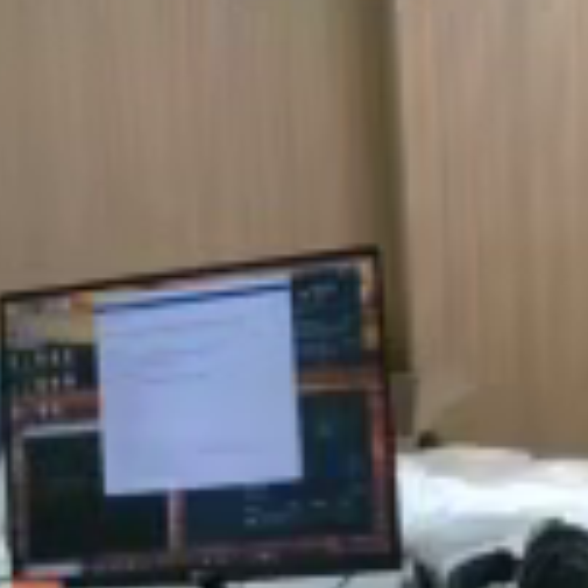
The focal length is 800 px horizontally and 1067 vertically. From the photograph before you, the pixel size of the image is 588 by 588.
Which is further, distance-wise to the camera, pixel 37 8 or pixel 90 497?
pixel 37 8

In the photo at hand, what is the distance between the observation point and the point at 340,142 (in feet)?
8.67

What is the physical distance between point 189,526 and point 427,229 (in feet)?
5.36

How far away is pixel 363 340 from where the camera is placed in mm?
1052

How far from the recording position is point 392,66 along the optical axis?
2.56 meters

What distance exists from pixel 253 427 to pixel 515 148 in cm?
172.5

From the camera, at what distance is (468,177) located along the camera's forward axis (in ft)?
8.35

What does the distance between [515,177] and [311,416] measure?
1.68 meters

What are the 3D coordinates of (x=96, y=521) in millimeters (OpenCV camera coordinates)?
(-270, 233, 1065)

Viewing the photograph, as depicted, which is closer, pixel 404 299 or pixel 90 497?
pixel 90 497

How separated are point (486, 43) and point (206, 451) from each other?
1777 millimetres

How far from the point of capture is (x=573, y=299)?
102.23 inches

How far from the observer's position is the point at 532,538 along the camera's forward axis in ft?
3.57

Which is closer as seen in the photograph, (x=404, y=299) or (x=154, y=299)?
(x=154, y=299)

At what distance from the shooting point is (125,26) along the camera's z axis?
2584 mm

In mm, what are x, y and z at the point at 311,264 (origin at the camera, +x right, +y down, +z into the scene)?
(20, -29, 1058)

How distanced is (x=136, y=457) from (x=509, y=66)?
1.84 meters

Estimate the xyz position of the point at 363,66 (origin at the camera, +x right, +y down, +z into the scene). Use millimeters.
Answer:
(219, -553, 2619)

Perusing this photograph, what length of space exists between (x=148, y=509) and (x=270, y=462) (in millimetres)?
172

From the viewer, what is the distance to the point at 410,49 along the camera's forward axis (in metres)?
2.50

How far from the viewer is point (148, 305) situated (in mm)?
1067
